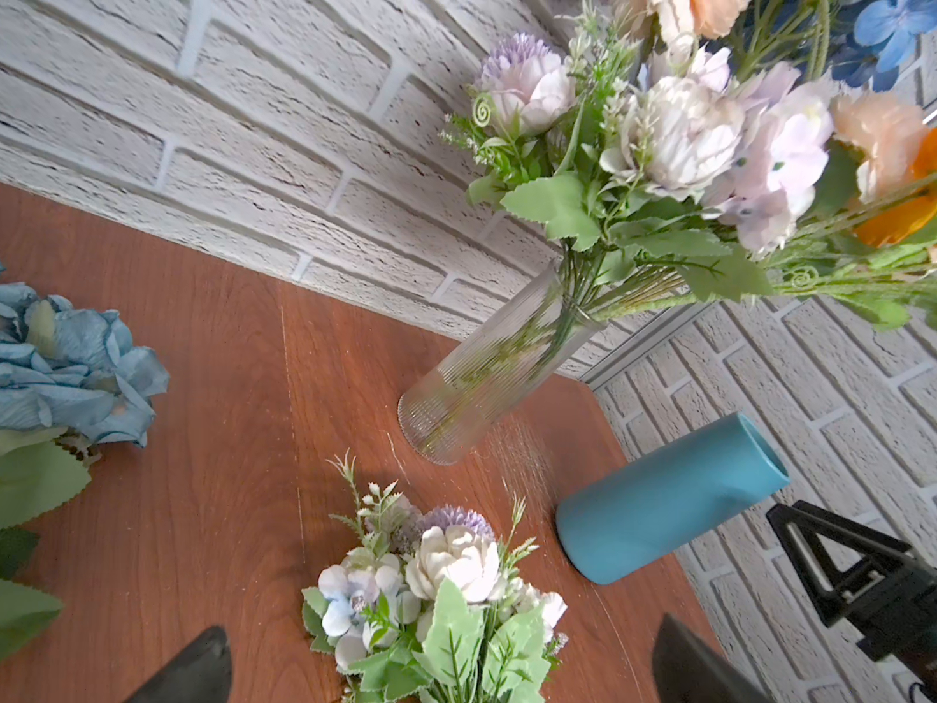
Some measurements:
If the teal cylindrical vase were removed, would the number of items to the left of the gripper, from the camera's view, go down? -> No
To shove the teal cylindrical vase toward the middle of the image, which side of it do you press on, right or left? -> Right
